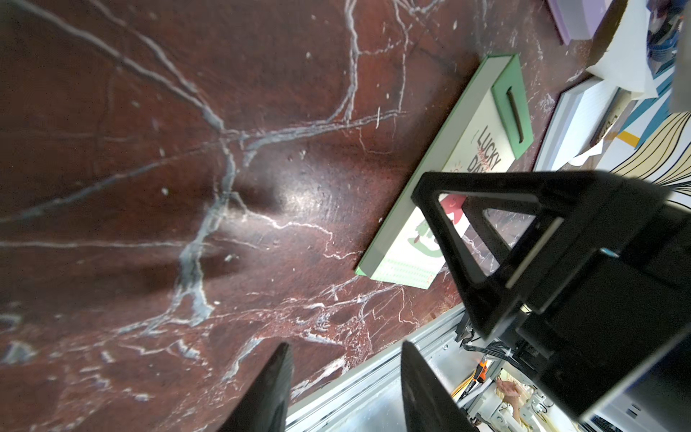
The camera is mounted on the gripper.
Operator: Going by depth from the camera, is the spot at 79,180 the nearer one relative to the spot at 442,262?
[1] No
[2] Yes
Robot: 2
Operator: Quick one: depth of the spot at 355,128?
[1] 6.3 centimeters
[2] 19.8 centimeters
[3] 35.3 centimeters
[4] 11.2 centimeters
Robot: 4
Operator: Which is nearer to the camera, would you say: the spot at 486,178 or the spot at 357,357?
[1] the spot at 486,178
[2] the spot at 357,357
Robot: 1
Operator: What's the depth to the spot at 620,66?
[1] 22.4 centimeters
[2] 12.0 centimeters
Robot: 1
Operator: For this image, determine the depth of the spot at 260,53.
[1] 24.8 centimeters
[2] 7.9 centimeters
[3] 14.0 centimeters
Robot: 2
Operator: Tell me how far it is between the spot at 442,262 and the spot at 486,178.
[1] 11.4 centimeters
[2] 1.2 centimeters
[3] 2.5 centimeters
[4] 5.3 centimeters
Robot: 1
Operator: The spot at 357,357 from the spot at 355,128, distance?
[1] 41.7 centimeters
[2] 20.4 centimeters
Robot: 2
